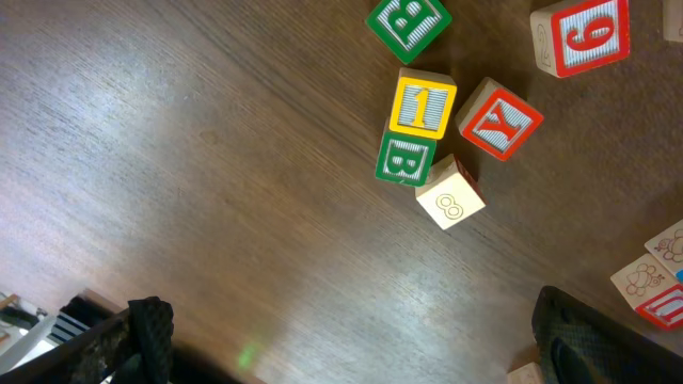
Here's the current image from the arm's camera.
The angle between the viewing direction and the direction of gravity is 30°.
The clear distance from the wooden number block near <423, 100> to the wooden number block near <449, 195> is 2.1cm.
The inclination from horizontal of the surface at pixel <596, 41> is 1°.
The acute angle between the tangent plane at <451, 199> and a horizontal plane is 0°.
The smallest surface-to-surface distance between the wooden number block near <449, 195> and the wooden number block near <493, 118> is 1.6cm.
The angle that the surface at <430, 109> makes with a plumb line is 88°.
